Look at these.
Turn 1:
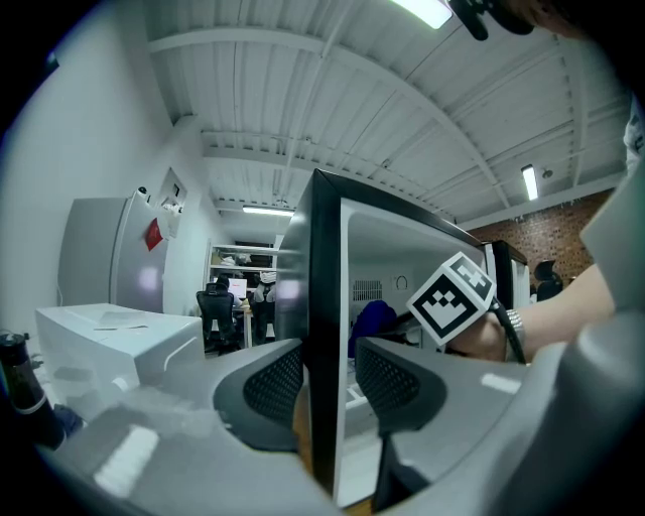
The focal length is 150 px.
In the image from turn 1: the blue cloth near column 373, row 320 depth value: 0.23 m
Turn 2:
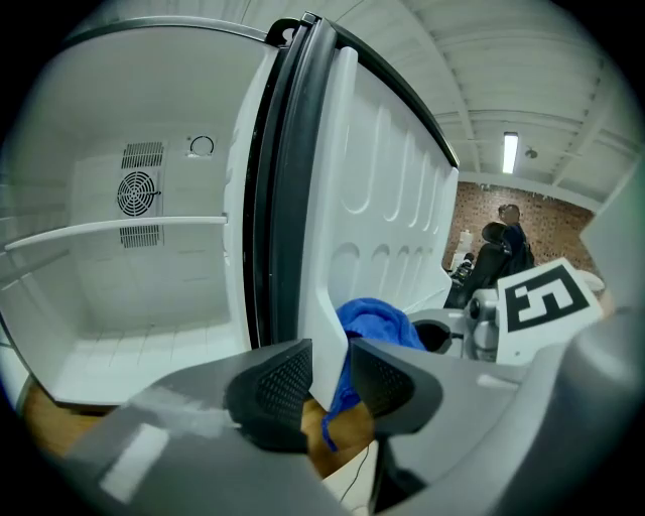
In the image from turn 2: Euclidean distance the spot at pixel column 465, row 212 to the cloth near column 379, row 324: 3.63 m
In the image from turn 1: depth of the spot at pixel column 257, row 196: 2.91 m
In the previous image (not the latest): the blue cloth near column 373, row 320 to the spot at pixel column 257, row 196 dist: 3.44 m
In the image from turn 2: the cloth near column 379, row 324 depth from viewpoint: 0.12 m
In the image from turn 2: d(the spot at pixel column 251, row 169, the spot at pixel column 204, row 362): 0.28 m
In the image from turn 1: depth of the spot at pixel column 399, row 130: 1.37 m
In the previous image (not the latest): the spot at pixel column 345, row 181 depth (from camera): 0.11 m
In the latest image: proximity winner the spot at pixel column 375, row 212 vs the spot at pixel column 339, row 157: the spot at pixel column 339, row 157
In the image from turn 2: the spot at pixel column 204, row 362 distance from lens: 0.17 m
